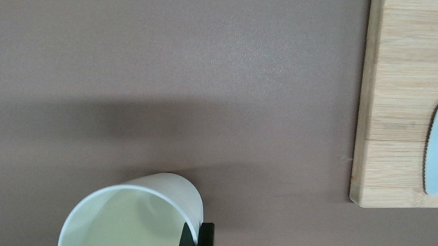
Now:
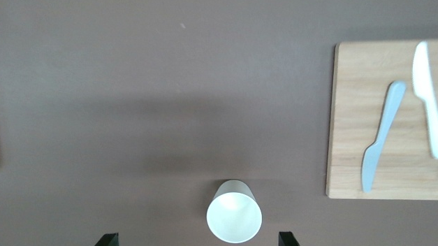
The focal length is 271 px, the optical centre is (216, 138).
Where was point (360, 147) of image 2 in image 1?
[426, 102]
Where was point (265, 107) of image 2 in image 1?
[234, 10]
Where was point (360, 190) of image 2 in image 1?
[420, 190]
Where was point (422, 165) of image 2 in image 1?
out of view
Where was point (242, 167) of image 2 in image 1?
[184, 143]
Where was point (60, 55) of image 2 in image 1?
out of view
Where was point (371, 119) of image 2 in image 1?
out of view
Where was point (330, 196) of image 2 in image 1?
[361, 204]
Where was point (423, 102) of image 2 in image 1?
out of view
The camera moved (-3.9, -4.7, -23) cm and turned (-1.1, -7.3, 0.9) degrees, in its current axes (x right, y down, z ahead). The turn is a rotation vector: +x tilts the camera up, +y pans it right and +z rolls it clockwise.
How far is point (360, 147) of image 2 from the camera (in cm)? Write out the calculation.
Match in image 1: (426, 102)
Lens distortion: small
With the camera's turn undone = (426, 102) rotated by (1.1, 7.3, -0.9) degrees = (488, 88)
Shift in x = 488 - 360 = 128 px
Pixels from centre = 488 - 216 = 272 px
Depth = (focal length * move right - pixels from centre * move ahead) / shift = (271 * (-3.9) - 272 * (-23)) / 128 = (-1056.9 - (-6256)) / 128 = 5199.1 / 128 = 40.6 cm
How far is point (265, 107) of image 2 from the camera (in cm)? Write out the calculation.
Match in image 1: (234, 10)
Lens distortion: small
With the camera's turn undone = (234, 10) rotated by (1.1, 7.3, -0.9) degrees = (267, 1)
Shift in y = 1 - 107 = -106 px
Pixels from centre = 1 - 138 = -137 px
Depth = (focal length * move down - pixels from centre * move ahead) / shift = (271 * (-4.7) - (-137) * (-23)) / (-106) = (-1273.7 - 3151) / (-106) = -4424.7 / (-106) = 41.7 cm
